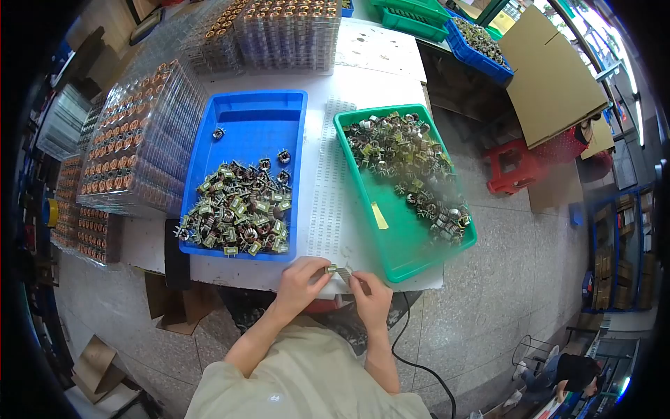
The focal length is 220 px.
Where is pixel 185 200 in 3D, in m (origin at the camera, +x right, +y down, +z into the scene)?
(-0.313, -0.029, 0.346)

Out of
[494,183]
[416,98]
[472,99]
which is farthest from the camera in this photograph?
[494,183]

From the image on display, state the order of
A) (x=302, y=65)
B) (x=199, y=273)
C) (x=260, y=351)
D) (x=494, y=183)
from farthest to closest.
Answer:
1. (x=494, y=183)
2. (x=302, y=65)
3. (x=199, y=273)
4. (x=260, y=351)

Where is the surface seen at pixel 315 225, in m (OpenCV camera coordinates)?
(-0.055, 0.021, 0.445)

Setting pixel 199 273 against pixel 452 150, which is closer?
pixel 199 273

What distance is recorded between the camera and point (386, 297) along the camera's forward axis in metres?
0.38

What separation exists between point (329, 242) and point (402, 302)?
340mm

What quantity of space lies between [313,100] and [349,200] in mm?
296

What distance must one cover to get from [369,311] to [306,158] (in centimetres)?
34.9

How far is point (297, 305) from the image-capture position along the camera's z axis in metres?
0.36

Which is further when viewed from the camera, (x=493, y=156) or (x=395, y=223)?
(x=493, y=156)

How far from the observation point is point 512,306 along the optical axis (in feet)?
4.28

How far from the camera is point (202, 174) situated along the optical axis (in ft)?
1.32

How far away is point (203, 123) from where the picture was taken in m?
0.38

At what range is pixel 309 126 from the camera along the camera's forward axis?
19.02 inches

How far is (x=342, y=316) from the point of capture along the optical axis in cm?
59.5

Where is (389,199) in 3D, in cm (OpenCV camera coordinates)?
(10.8, -3.6, 47.8)

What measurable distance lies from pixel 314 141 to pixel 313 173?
79mm

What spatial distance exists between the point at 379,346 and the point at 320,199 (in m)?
0.33

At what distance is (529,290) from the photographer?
1.36 meters

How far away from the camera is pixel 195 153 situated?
1.197 feet

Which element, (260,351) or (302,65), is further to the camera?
(302,65)

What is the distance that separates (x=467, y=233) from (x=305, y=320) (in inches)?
18.30
